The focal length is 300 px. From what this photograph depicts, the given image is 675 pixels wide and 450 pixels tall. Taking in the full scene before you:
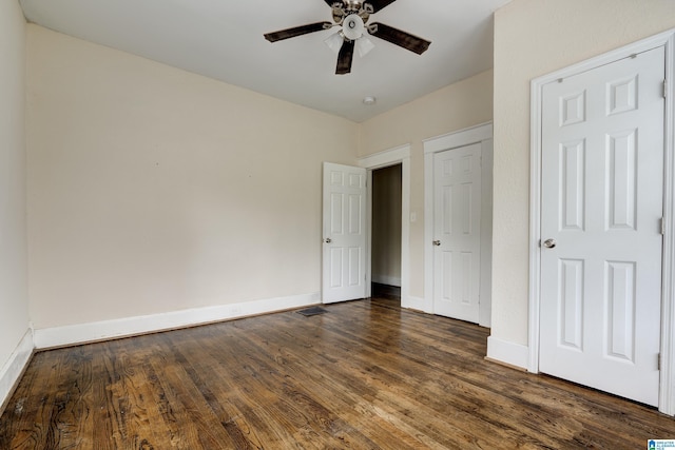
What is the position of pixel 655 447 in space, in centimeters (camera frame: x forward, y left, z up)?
(148, -156, -109)

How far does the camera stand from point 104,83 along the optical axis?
118 inches

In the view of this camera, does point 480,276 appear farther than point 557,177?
Yes

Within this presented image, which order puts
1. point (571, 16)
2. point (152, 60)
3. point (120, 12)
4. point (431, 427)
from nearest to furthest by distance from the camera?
point (431, 427) < point (571, 16) < point (120, 12) < point (152, 60)

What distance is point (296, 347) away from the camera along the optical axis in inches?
111

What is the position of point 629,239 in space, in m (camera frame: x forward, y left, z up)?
(1.90, -1.84, -0.09)

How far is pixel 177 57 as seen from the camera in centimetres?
318

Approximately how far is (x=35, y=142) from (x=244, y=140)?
76.6 inches

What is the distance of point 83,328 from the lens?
286 cm

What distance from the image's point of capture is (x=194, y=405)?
1870 mm

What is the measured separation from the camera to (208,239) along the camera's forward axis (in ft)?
11.8

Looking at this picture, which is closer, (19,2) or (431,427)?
(431,427)

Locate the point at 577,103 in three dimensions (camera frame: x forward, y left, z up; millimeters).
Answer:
(2127, -1692, 855)

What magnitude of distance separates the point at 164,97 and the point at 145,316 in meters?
2.37

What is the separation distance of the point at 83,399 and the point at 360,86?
3908mm

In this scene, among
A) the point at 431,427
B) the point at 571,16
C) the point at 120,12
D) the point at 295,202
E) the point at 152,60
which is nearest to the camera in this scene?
the point at 431,427

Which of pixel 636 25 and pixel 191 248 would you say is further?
pixel 191 248

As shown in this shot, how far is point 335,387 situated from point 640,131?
255 cm

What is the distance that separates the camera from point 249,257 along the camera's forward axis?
154 inches

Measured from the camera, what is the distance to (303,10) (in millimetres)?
2482

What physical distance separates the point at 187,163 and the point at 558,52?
3.61 m

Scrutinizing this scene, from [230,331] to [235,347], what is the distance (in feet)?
1.61

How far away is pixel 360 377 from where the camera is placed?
2215 mm
